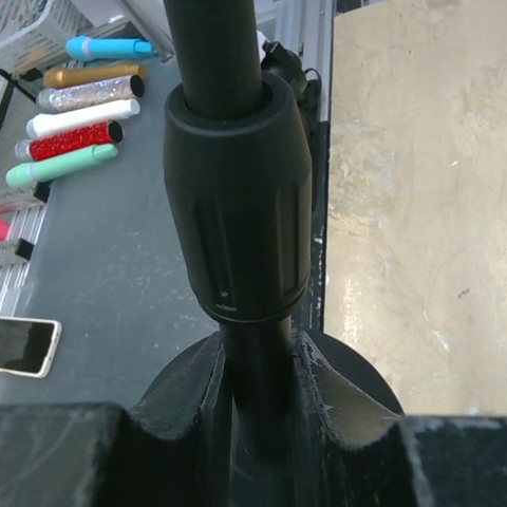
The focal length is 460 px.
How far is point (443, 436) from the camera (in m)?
0.036
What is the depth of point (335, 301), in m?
0.494
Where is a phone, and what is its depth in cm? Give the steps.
Pixel: (18, 340)
Edges: (11, 373), (20, 318)
Size in pixels = √((20 - 11)² + (373 - 318)²) = 56 px
True size ≈ 8.1 cm
Distance from the camera = focal length · true size / size in pixels = 460 · 8.1 / 56 = 66.5 cm
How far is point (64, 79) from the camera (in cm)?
84.8
